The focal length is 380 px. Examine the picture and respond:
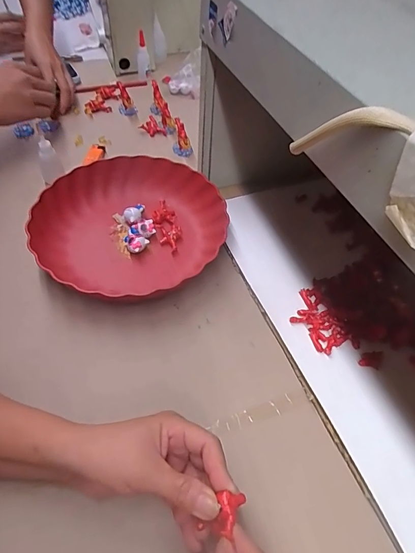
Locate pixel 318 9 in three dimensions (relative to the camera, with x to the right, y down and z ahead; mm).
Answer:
(129, -312, 439)

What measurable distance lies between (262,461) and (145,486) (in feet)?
0.469

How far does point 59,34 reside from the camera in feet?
4.559

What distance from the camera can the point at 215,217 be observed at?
52.0 cm

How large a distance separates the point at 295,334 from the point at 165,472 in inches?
8.37

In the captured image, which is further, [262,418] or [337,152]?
[262,418]

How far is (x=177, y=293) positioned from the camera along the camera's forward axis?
471 mm

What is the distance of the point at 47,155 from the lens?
58.1cm

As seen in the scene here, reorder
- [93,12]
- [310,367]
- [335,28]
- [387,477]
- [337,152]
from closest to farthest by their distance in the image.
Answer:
[337,152] → [387,477] → [310,367] → [335,28] → [93,12]

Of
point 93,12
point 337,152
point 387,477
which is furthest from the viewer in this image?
point 93,12

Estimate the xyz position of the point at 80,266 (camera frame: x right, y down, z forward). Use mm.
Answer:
(-168, -13, 500)

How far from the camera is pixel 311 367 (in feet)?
1.325

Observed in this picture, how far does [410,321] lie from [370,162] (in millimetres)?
261

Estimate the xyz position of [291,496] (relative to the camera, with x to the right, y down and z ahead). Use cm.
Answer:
(7.9, 20.7, 35.4)

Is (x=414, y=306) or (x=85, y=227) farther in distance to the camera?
(x=85, y=227)

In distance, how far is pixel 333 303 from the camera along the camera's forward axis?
1.465 ft

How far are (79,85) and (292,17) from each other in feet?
2.026

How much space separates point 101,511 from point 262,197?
0.445m

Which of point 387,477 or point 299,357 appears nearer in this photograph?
point 387,477

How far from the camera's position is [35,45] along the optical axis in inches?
40.02

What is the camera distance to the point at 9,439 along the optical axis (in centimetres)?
30.7

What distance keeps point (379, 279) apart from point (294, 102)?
0.748ft

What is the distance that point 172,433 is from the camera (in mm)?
297
